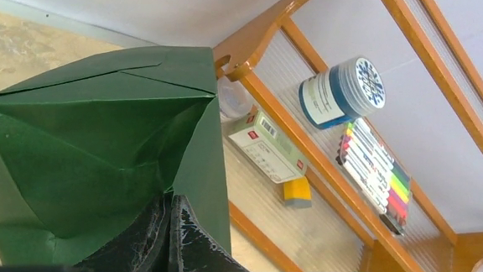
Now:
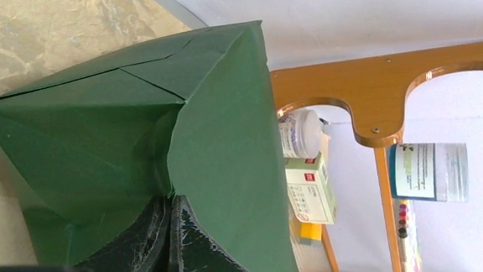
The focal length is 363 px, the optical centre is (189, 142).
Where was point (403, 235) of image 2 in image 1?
[341, 162]
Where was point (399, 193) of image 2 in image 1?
[318, 121]
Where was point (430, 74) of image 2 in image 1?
[292, 6]
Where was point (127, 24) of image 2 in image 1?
[24, 47]
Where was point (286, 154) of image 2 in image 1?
[221, 120]
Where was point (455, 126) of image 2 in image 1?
hidden
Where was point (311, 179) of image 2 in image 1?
[255, 136]
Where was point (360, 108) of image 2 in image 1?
[237, 54]
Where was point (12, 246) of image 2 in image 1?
out of view
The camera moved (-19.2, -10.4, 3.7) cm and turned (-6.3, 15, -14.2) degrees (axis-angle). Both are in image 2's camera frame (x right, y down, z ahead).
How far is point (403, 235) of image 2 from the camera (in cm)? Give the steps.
In image 1: (341, 162)
Lens distortion: small
With the camera's turn undone = (341, 162) rotated by (6.3, -15, 14.2) degrees = (235, 145)
Shift in x = 235 − 403 = -168 px
Pixels from centre = 235 − 189 = 46 px
Depth = (focal length × move right − pixels from centre × move ahead) ÷ shift = (363 × (-19.2) − 46 × 3.7) ÷ (-168) = (-6969.6 − 170.2) ÷ (-168) = -7139.8 ÷ (-168) = 42.5 cm
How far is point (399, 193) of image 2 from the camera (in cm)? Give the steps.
In image 1: (318, 121)
Lens distortion: small
With the camera's turn undone = (318, 121) rotated by (6.3, -15, 14.2) degrees = (225, 103)
Shift in x = 225 − 399 = -174 px
Pixels from centre = 225 − 189 = 36 px
Depth = (focal length × move right − pixels from centre × move ahead) ÷ shift = (363 × (-19.2) − 36 × 3.7) ÷ (-174) = (-6969.6 − 133.2) ÷ (-174) = -7102.8 ÷ (-174) = 40.8 cm
